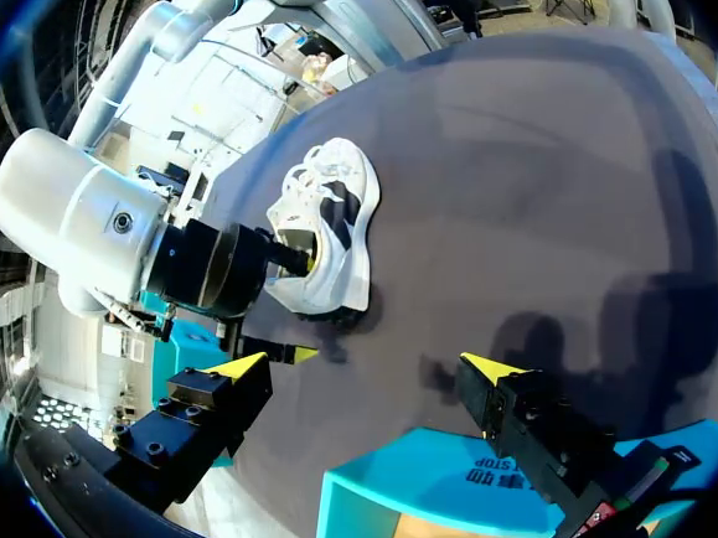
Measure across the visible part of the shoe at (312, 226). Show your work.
True size ~ 12.5 cm
Endpoints: (271, 222), (365, 232)
Size in pixels = sqrt((365 - 271)**2 + (232 - 222)**2) = 95 px
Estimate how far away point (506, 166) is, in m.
0.265
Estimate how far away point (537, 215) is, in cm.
23.0
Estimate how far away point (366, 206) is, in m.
0.355
